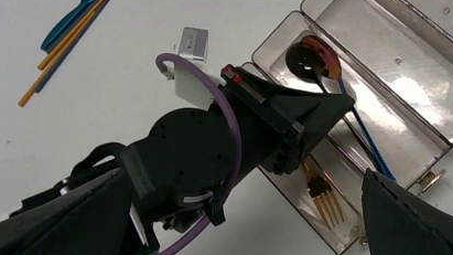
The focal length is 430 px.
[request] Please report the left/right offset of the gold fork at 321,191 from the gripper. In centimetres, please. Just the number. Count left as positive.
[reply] -7.3
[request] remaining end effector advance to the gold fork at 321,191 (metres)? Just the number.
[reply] 0.187
